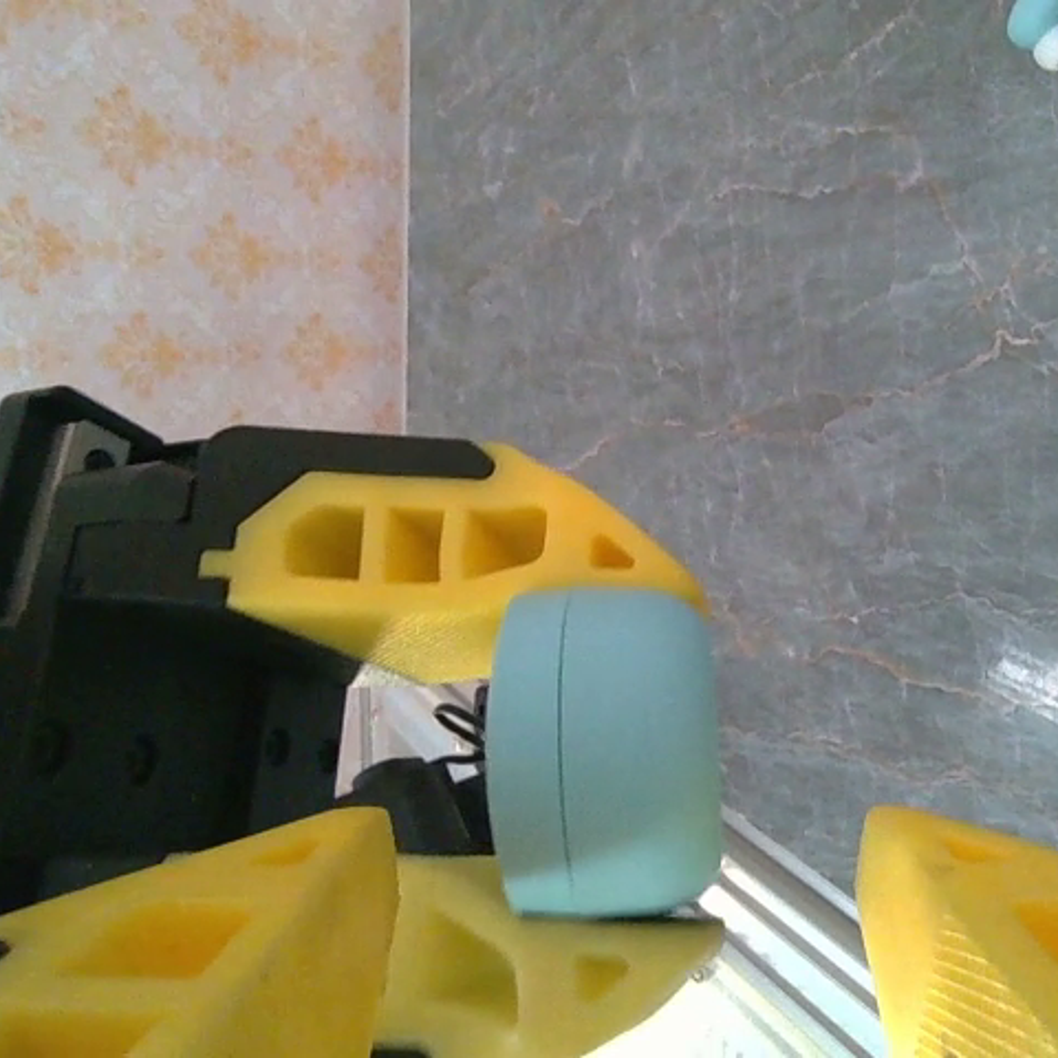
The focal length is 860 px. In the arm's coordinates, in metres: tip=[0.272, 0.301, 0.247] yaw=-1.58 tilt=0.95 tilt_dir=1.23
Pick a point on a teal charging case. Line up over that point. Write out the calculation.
Teal charging case: pixel (605, 750)
Going straight down, the gripper lands at: (627, 845)
Gap right in the image ≈ -0.004 m
Gap up in the image ≈ 0.010 m
Image right, in the arm's axes = (cos(yaw), sin(yaw)) = (cos(-1.58), sin(-1.58)) = (-0.009, -1.000)
Image up, in the arm's axes = (-sin(yaw), cos(yaw)) = (1.000, -0.009)
Move = gap right · image right + gap up · image up = -0.004 · (-0.009, -1.000) + 0.010 · (1.000, -0.009) = (0.010, 0.004) m
Target = tip + move = (0.272, 0.301) + (0.010, 0.004) = (0.282, 0.305) m
Distance to move = √(0.010² + 0.004²) = 0.011 m
Lined up before the move (within 0.02 m)? 0.011 < 0.02, so yes
